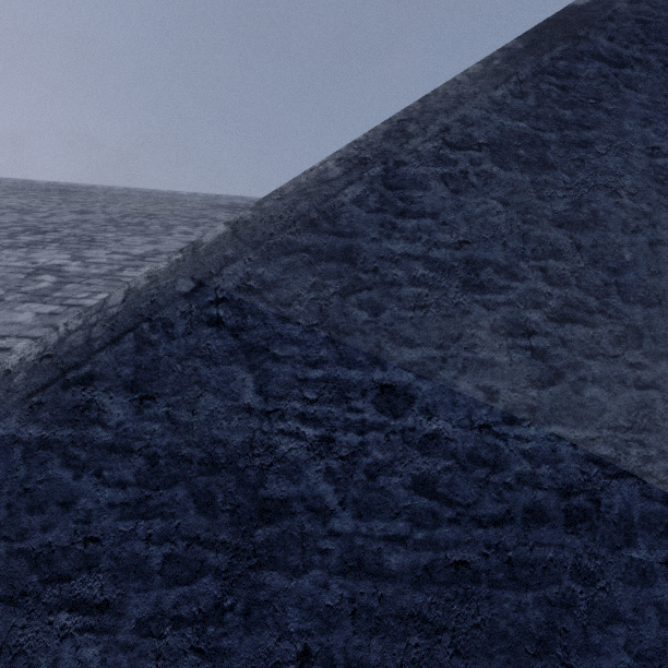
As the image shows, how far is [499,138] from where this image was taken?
2.46 metres

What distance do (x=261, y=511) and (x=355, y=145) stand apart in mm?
2382

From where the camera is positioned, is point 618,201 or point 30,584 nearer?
point 30,584

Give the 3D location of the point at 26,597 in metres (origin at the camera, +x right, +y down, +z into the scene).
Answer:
(-1.47, 1.26, 1.68)

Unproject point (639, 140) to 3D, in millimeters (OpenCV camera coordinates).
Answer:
(2242, -1424, 2566)

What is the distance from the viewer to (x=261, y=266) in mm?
2109

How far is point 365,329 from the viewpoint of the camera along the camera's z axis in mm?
2086

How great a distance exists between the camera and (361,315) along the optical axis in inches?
82.7

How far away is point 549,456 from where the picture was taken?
2031 millimetres

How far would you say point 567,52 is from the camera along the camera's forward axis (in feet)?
8.79

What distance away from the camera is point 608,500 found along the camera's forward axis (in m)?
2.02

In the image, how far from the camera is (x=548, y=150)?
247cm

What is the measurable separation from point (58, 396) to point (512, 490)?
100 inches

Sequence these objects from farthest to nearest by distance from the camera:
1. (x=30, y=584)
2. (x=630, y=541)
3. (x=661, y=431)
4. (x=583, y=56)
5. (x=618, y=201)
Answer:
(x=583, y=56)
(x=618, y=201)
(x=661, y=431)
(x=630, y=541)
(x=30, y=584)

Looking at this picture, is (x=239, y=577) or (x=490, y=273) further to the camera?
(x=490, y=273)

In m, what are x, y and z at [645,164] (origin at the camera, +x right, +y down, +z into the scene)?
(2.25, -1.23, 2.52)

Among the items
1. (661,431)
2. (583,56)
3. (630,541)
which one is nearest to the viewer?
(630,541)

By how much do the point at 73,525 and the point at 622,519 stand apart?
2.97 metres

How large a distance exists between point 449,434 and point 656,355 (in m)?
1.47

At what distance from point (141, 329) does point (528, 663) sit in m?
2.73

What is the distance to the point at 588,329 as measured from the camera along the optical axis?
2.21 metres

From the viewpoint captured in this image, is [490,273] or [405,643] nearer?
[405,643]

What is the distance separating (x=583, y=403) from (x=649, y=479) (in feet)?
1.87
